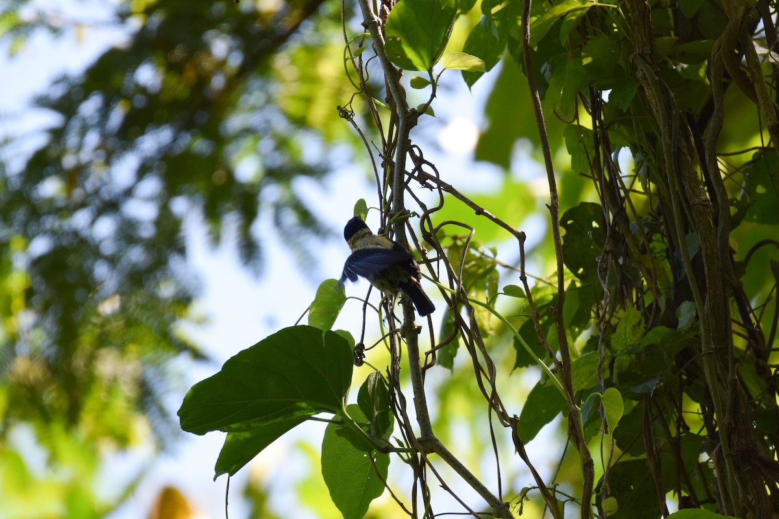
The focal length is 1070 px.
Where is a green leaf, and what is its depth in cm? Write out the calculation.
Pixel: (272, 382)
Edges: (178, 416), (351, 352)
Apparent size = sqrt((351 - 178)**2 + (416 - 352)**2) = 184 px
Real size ~ 16.5 cm
Distance = focal length * real size / apparent size = 1070 * 16.5 / 184 = 96.0 cm
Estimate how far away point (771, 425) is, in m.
1.047
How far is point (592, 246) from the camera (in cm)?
116.4
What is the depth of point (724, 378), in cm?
99.8
